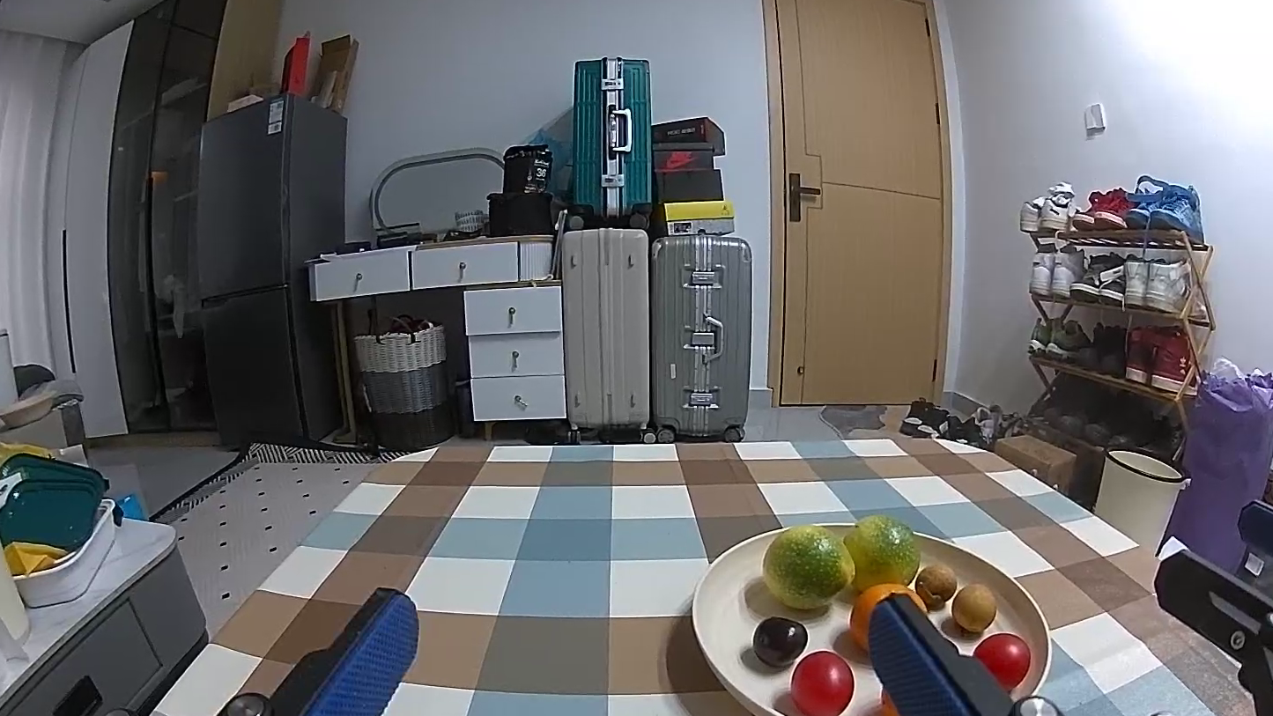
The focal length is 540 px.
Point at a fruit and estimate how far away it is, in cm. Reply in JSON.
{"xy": [806, 566], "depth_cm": 30.7}
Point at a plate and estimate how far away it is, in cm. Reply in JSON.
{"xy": [733, 598], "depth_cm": 33.5}
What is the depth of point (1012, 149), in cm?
178.6
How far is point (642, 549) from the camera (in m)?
0.42
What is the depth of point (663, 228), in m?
2.00
